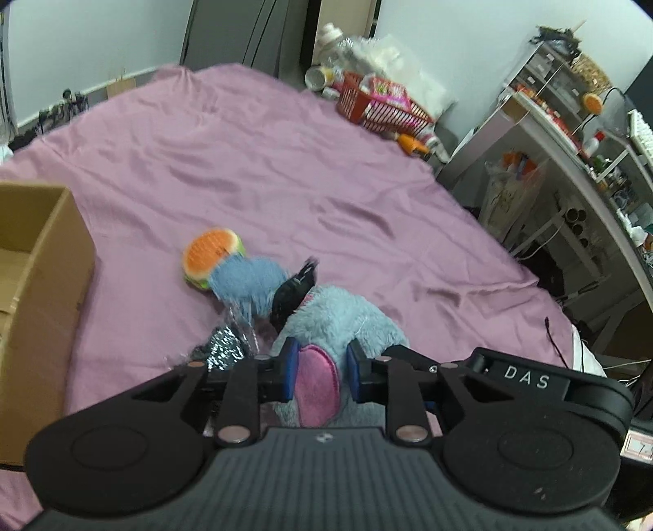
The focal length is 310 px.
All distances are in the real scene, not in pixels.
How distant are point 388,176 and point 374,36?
0.688 meters

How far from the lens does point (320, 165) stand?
403 millimetres

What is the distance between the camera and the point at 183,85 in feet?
1.264

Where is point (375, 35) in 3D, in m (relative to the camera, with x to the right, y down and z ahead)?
(0.167, -0.767, 0.751)

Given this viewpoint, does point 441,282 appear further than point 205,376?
Yes

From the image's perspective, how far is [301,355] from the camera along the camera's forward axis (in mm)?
134

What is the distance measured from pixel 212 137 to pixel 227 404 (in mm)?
377

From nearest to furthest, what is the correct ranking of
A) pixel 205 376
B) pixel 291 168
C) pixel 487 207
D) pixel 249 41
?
pixel 205 376 → pixel 291 168 → pixel 487 207 → pixel 249 41

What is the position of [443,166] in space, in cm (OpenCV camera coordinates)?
(29.1, -25.9, 67.0)

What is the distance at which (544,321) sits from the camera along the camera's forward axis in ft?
1.410

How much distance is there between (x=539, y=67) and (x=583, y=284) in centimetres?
71.1

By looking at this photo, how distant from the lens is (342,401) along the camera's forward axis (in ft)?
0.431

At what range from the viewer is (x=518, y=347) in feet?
1.210

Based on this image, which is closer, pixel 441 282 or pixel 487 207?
pixel 441 282

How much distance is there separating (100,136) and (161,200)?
6.48 inches

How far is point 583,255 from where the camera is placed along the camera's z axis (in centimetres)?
62.7

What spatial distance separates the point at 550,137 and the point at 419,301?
375mm

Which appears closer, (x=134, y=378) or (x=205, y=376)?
(x=205, y=376)

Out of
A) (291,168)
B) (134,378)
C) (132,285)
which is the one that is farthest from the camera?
(291,168)

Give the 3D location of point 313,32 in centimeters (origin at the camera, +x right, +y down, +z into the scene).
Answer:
(-2.3, -55.8, 54.3)

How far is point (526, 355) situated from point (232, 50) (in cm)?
145.2

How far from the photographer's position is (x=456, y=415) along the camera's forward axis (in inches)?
2.72

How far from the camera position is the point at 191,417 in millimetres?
71
